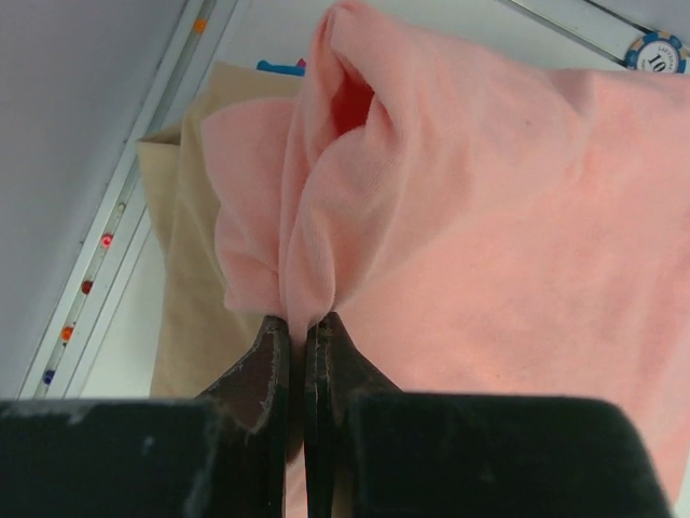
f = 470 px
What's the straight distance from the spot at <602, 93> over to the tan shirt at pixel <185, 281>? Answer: About 8.0 inches
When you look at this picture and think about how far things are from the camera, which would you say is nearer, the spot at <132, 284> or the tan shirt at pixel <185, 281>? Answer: The tan shirt at pixel <185, 281>
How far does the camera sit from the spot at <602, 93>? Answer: About 7.7 inches
